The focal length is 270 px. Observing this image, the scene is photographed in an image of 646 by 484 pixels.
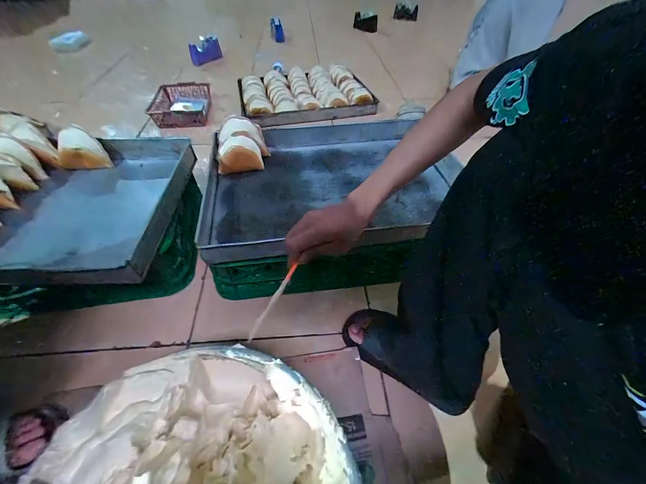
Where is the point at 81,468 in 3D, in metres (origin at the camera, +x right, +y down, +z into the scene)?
(-0.241, 0.226, 0.270)

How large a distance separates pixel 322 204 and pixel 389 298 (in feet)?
0.93

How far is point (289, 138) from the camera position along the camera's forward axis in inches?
30.79

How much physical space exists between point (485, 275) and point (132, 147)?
86.5 centimetres

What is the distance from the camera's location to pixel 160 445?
292 mm

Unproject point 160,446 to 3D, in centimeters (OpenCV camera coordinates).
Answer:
(-17.5, 22.0, 29.2)

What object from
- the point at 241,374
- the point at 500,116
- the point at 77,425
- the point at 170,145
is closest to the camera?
the point at 500,116

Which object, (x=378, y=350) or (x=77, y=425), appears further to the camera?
(x=378, y=350)

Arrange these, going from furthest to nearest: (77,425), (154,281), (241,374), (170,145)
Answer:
(170,145)
(154,281)
(241,374)
(77,425)

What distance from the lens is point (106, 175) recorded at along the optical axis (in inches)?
26.79

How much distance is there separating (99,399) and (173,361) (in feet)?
0.28

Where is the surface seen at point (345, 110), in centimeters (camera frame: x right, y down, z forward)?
(10.1, -60.5, 124.5)

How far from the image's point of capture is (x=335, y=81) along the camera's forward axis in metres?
1.37

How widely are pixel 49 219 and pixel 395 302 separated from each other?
83.3 centimetres

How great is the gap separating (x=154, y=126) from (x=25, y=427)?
1.09 metres

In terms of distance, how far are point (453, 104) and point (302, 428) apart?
51.3cm

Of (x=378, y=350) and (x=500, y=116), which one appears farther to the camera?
(x=378, y=350)

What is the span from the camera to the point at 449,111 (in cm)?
37.5

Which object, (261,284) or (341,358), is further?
(261,284)

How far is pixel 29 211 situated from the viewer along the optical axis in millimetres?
632

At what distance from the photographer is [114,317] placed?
60.1 centimetres

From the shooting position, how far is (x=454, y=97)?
38.0 cm

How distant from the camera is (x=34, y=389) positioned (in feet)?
1.64
